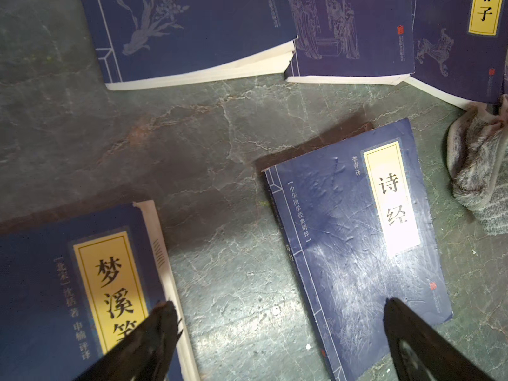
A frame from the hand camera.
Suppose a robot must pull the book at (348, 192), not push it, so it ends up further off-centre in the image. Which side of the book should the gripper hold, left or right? right
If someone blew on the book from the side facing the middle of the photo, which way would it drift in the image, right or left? right
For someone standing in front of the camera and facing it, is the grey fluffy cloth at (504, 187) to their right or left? left
